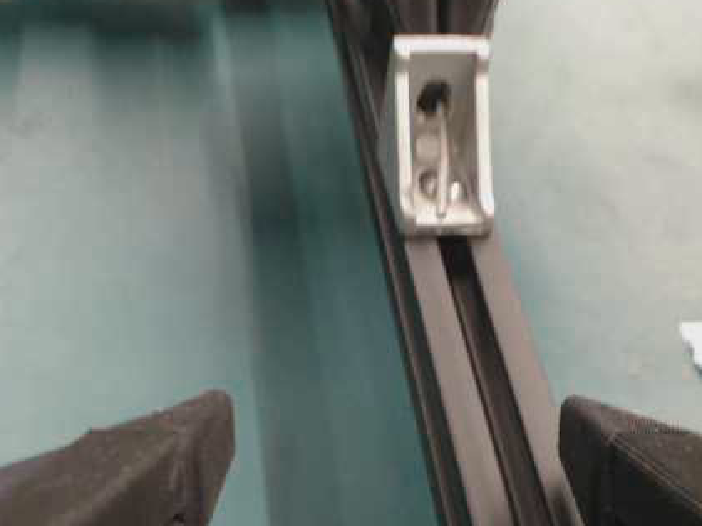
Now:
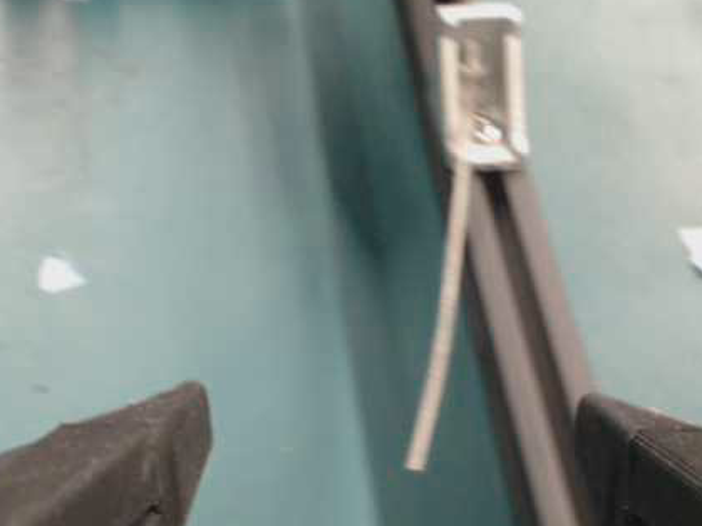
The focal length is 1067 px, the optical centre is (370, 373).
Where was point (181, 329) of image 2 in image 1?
[54, 429]
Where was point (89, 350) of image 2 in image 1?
out of view
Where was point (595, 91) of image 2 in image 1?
[571, 168]
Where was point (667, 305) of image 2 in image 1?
[667, 412]
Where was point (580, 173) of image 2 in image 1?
[556, 257]
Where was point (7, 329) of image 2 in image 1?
out of view
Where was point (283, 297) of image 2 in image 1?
[189, 392]
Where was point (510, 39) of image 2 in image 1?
[476, 79]
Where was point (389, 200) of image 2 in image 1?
[327, 280]
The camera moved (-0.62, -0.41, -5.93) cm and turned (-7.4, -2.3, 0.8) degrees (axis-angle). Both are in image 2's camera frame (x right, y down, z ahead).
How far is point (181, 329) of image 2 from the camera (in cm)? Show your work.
In image 1: (54, 429)
Lens distortion: small
Without the rotation = (54, 429) rotated by (7.4, 2.3, -0.8) degrees = (100, 295)
Disparity in x = 100 − 181 = -81 px
Pixels from centre = 100 − 370 = -270 px
Depth = (focal length × move right − pixels from centre × move ahead) ÷ disparity = (1067 × (-0.62) − (-270) × (-5.93)) ÷ (-81) = (-661.54 − 1601.1) ÷ (-81) = -2262.64 ÷ (-81) = 27.9 cm
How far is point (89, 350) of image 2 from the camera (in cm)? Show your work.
In image 1: out of view, so can't triangulate
Depth ≈ 27.0 cm
